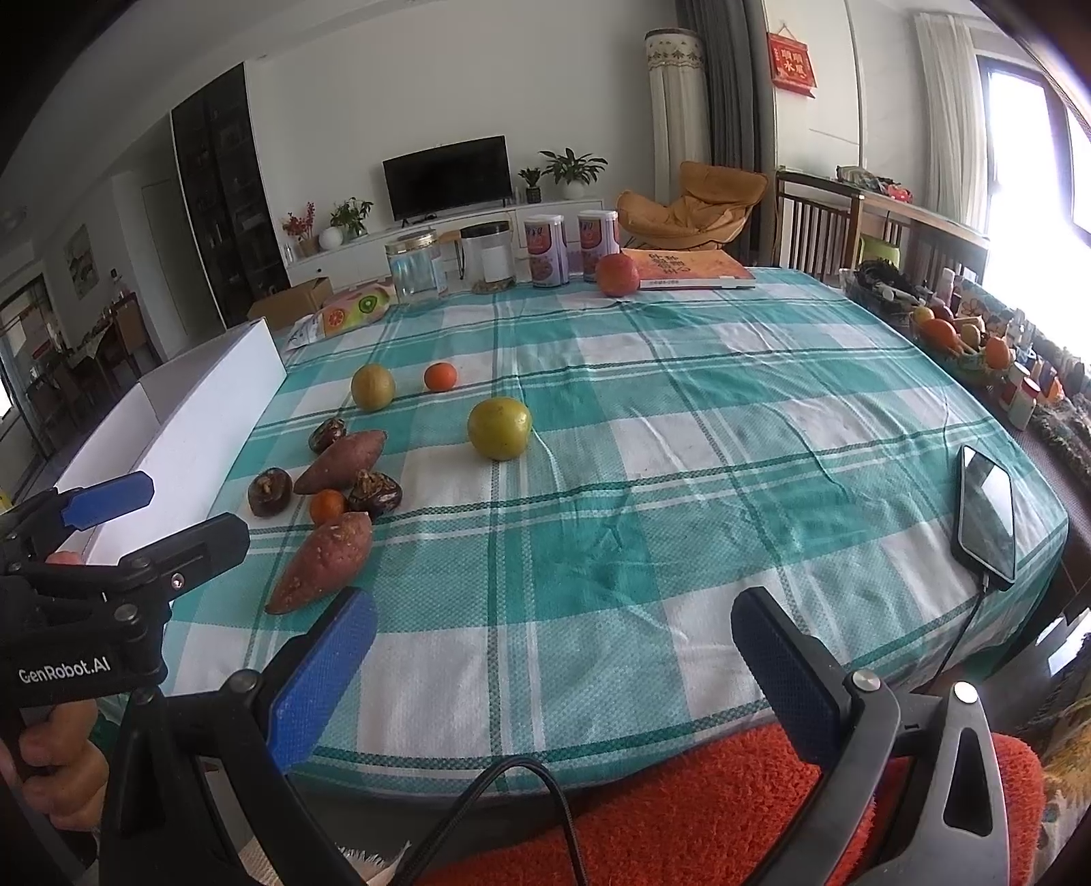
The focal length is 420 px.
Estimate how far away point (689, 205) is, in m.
1.933
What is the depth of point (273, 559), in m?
0.276
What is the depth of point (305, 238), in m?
2.425
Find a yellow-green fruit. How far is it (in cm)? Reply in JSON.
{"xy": [499, 429], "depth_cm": 31.0}
